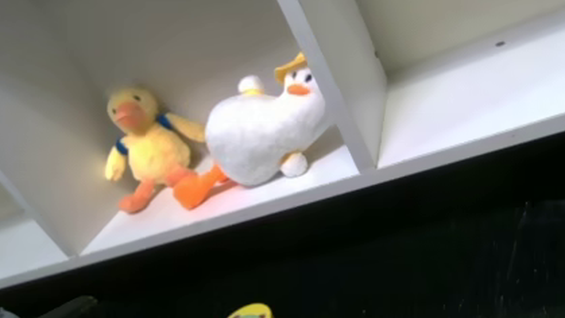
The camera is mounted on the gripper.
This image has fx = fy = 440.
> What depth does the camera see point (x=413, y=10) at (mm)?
430 millimetres
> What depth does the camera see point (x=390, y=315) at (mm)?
304 millimetres
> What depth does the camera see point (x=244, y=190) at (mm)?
379 millimetres
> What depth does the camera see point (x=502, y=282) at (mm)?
282 millimetres
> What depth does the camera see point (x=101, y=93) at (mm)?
528 millimetres
